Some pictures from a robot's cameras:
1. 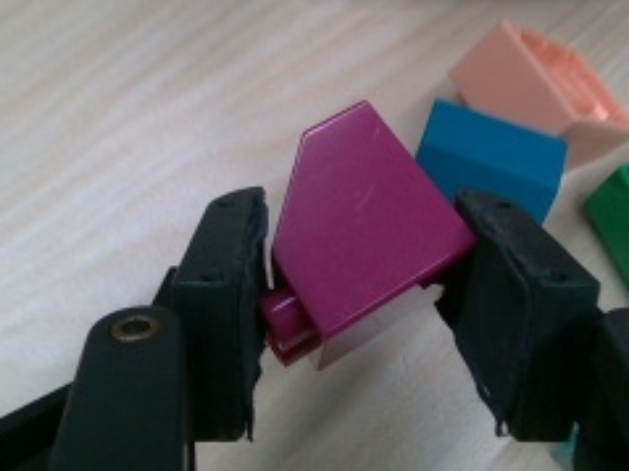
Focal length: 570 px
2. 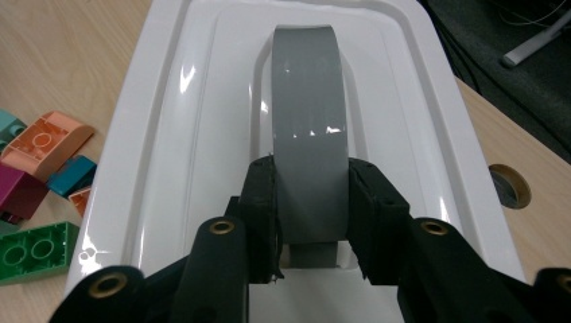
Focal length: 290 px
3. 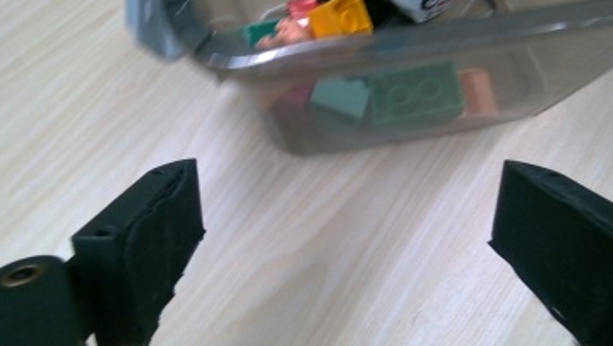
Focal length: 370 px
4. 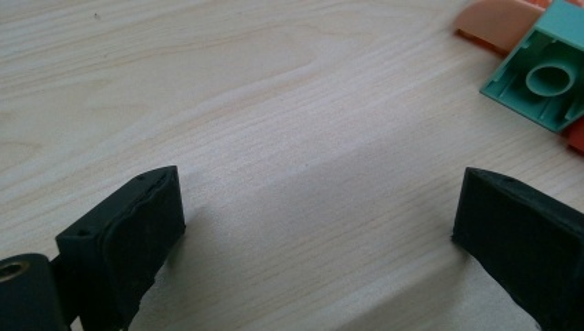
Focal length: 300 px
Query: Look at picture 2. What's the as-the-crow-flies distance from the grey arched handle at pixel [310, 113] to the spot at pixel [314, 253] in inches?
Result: About 2.0 in.
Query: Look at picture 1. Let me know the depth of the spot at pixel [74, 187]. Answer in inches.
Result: About 6.1 in.
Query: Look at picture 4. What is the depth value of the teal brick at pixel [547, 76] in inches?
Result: About 4.3 in.
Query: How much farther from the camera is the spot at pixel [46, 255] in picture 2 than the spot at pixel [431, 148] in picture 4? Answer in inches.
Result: 3.5 in.
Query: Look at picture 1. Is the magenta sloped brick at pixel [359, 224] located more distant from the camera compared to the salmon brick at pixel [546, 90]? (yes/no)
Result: No.
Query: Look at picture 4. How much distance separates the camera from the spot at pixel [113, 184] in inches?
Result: About 4.2 in.
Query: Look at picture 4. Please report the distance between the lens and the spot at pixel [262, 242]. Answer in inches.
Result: About 3.9 in.
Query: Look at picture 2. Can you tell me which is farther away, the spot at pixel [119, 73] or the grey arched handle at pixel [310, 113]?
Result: The spot at pixel [119, 73].
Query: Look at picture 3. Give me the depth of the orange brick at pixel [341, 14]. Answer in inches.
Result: About 8.5 in.
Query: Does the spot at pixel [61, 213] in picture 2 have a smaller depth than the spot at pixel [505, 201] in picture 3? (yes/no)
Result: No.
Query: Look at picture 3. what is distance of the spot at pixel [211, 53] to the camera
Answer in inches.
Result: About 4.6 in.
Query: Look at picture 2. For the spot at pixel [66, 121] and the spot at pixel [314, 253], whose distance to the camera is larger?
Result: The spot at pixel [66, 121].
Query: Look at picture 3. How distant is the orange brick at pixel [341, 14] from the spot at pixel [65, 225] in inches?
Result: About 8.4 in.
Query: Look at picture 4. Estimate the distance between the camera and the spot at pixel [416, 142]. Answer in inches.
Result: About 4.5 in.
